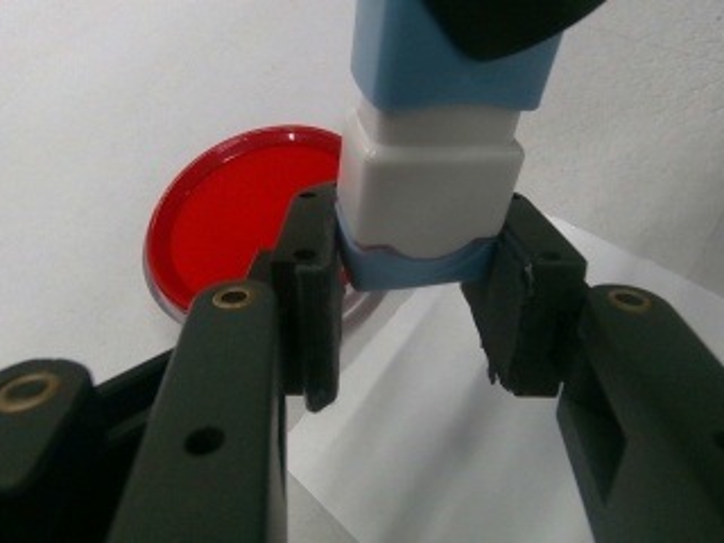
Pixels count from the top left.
Depth of the blue-and-white stamp at (431, 179) from the viewer?
[A] 0.080 metres [B] 0.122 metres
A

Do you think point (121, 322) or point (578, 281) is closer to the camera?
[A] point (578, 281) [B] point (121, 322)
A

Find how much deeper point (596, 173) is than point (455, 184) in this image.
[A] 0.139 metres [B] 0.263 metres [C] 0.074 metres
C

